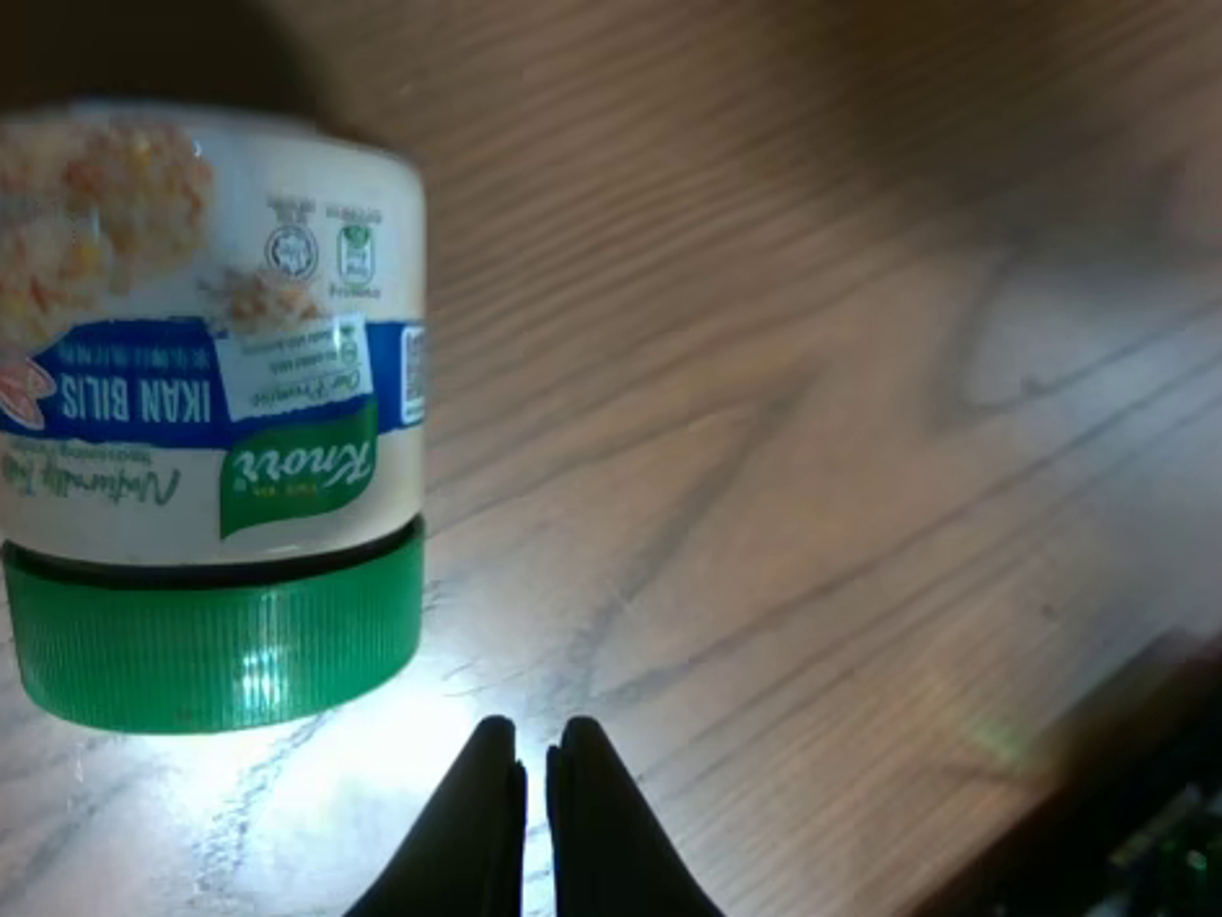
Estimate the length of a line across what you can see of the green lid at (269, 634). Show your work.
Real size ≈ 5.9 cm
Edges: (17, 646), (418, 628)
Size in the image = sqrt((418 - 17)^2 + (646 - 628)^2) = 401 px
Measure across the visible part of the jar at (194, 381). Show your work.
Real size ≈ 8.3 cm
Edges: (194, 110), (194, 731)
Size in the image = 731 - 110 = 621 px
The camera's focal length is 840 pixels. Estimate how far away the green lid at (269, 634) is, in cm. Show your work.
Distance = focal length * real size / size in the image = 840 * 5.9 / 401 = 12.4 cm
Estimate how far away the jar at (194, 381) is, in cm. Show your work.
Distance = focal length * real size / size in the image = 840 * 8.3 / 621 = 11.2 cm
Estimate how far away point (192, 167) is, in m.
0.10
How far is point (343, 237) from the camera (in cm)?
11.4
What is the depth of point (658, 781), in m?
0.23
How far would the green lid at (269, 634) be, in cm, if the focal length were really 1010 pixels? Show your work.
Distance = focal length * real size / size in the image = 1010 * 5.9 / 401 = 14.9 cm
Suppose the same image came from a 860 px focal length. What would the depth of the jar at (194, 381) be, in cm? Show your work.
Distance = focal length * real size / size in the image = 860 * 8.3 / 621 = 11.5 cm
